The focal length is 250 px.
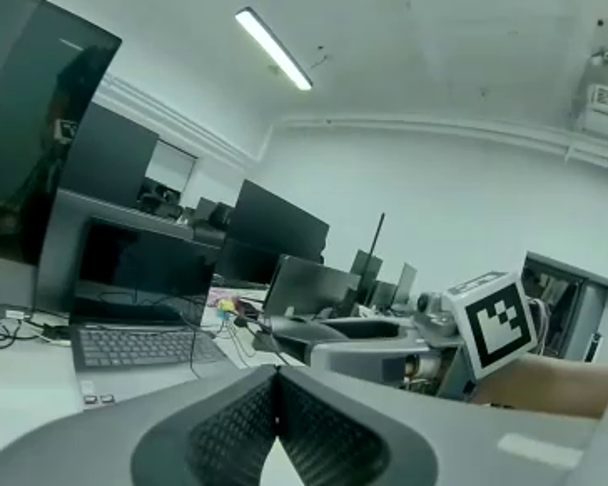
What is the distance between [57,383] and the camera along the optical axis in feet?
0.74

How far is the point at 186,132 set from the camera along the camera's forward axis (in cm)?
290.2

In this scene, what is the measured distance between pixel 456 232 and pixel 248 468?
9.481ft

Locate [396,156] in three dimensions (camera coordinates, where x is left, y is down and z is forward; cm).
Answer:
(-113.0, -104.6, 292.9)

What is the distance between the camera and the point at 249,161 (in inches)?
144.29

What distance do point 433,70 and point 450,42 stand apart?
424mm

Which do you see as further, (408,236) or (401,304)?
(408,236)

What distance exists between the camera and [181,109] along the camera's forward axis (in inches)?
104.74

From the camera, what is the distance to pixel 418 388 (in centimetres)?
17.8

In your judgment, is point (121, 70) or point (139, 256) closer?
point (139, 256)

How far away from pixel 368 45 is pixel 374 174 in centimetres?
146.3

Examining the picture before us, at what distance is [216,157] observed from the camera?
133.11 inches

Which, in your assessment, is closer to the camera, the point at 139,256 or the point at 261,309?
the point at 139,256

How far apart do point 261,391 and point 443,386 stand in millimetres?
153

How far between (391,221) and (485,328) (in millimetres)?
2789

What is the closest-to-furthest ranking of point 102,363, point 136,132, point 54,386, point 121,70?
point 54,386 → point 102,363 → point 136,132 → point 121,70

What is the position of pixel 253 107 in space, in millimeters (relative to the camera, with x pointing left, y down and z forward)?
(722, -2024, 3449)

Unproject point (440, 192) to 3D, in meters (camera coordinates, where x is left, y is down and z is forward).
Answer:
(-1.497, -0.548, 2.622)

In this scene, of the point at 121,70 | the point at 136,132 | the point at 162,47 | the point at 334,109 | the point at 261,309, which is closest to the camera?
the point at 136,132

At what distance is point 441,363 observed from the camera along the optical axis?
0.18m

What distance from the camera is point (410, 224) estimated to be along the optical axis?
2707 mm

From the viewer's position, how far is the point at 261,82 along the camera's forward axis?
3373 millimetres

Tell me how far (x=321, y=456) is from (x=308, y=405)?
2.0 centimetres
